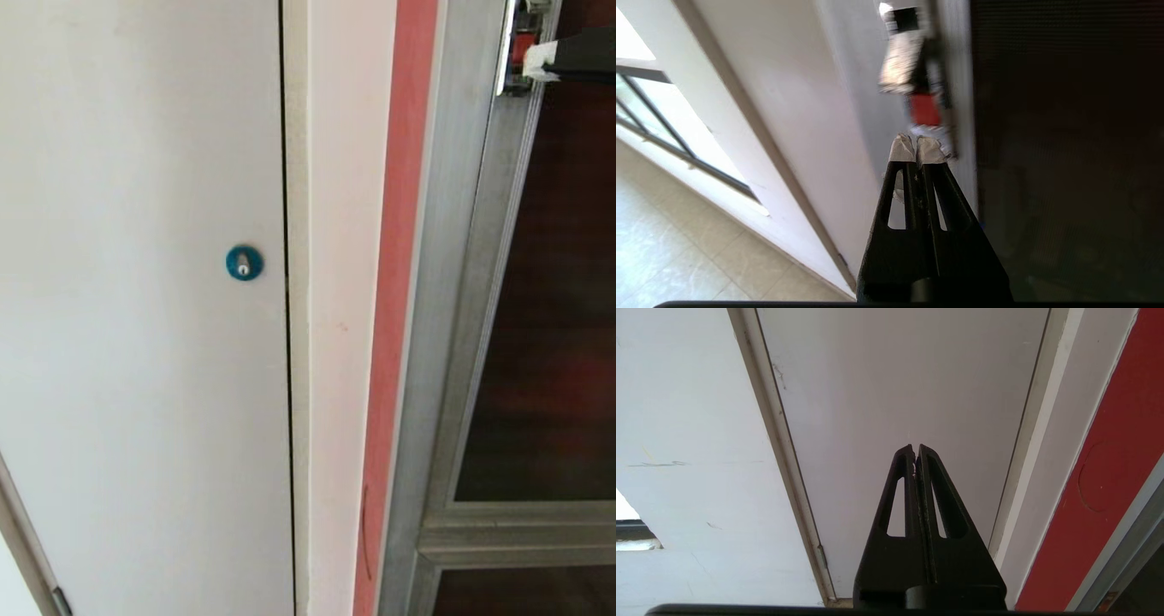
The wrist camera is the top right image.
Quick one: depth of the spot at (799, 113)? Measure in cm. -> Around 61.5 cm.
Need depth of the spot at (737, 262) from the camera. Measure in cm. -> 183.2 cm from the camera.
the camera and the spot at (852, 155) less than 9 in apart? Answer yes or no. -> no
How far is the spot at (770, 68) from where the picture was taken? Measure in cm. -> 57.0 cm or so.
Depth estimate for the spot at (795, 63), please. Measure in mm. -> It's 510 mm away.
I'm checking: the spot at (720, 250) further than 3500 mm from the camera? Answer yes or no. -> no
